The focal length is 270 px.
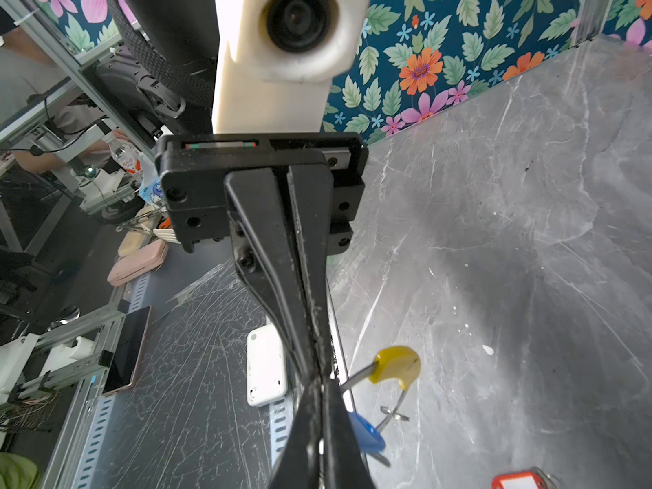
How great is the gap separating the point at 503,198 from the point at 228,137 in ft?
1.620

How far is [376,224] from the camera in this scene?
54.3 cm

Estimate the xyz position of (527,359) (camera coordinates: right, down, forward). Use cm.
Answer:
(24.5, 13.1, 34.4)

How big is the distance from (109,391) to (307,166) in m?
0.663

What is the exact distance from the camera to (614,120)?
0.477m

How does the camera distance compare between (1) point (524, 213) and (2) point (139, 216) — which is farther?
(2) point (139, 216)

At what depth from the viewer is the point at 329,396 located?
8.5 cm

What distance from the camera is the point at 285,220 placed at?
11.0 cm

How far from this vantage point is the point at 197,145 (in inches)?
4.57

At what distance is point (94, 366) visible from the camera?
0.578 meters

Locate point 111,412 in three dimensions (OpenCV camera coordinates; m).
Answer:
(-0.409, 0.298, 0.522)

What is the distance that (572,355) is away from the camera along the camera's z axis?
331 millimetres

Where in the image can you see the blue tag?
(369,436)

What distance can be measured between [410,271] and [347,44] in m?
0.417

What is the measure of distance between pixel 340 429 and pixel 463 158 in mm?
589

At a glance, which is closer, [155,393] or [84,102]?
[155,393]

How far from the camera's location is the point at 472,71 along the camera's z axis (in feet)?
2.210
